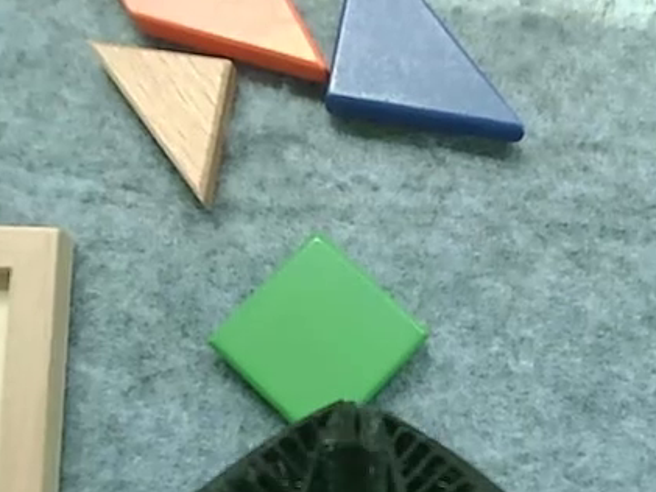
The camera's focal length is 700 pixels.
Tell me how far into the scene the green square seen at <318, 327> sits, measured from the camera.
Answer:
157 mm
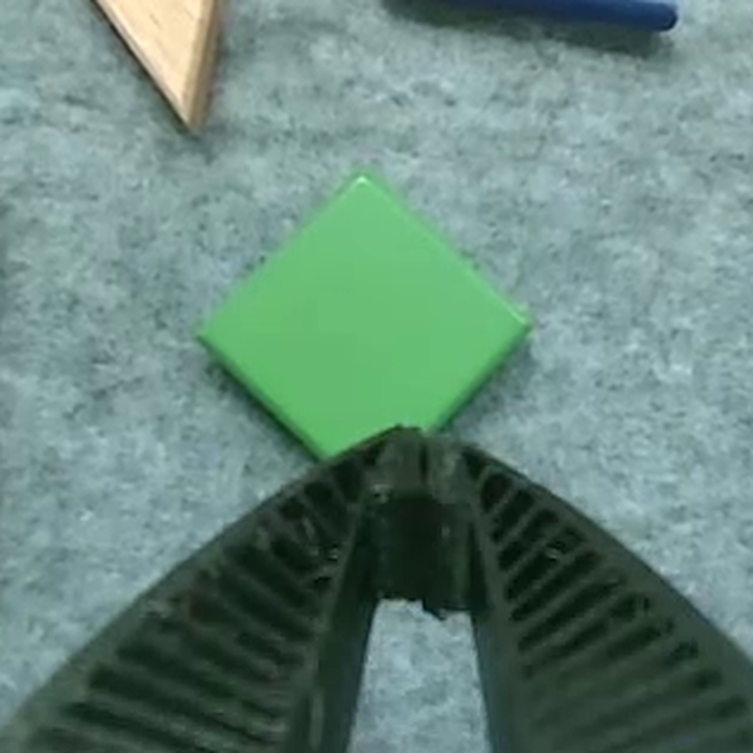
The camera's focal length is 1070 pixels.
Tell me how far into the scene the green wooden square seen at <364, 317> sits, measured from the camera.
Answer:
157 mm
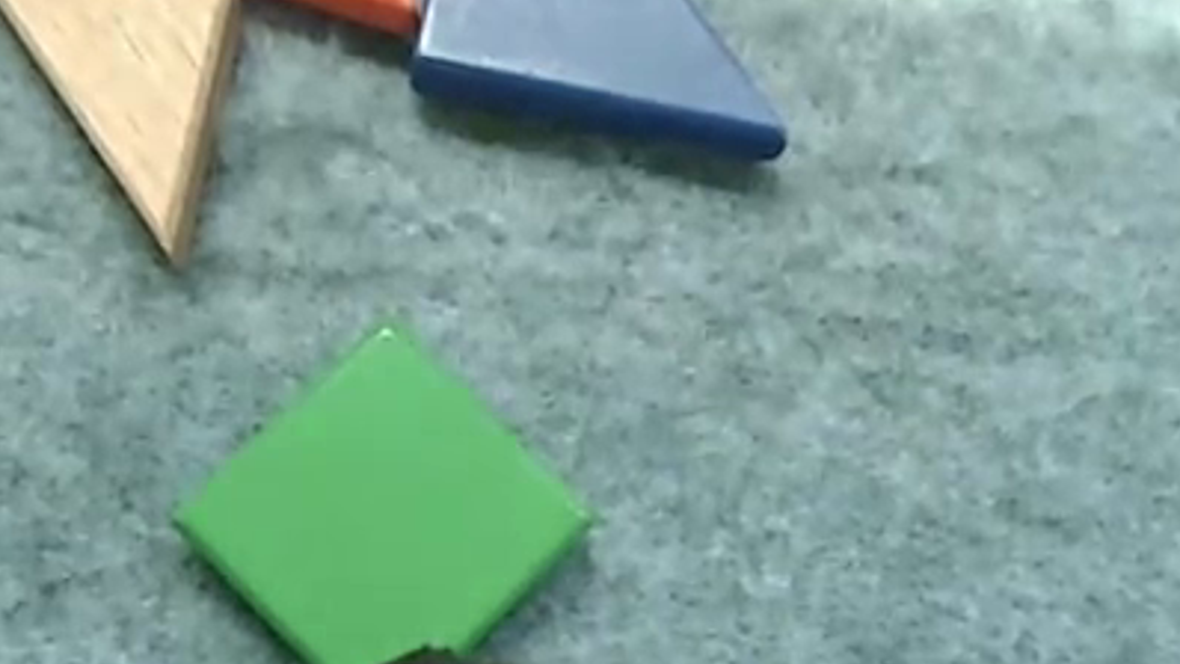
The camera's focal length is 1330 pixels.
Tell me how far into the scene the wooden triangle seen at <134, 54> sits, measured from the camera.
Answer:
164 mm
